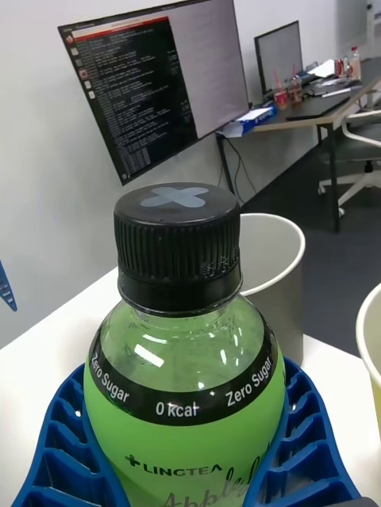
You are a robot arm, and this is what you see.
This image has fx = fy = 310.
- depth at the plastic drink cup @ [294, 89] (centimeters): 204.4
